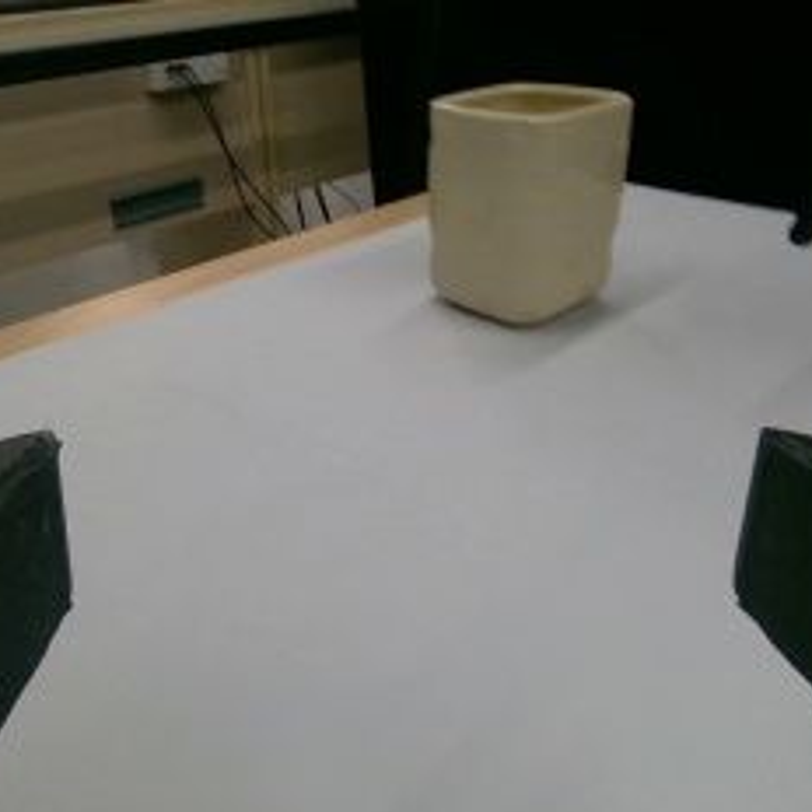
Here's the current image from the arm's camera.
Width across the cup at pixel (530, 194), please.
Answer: It's about 9 cm across.
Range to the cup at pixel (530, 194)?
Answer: About 36 cm.
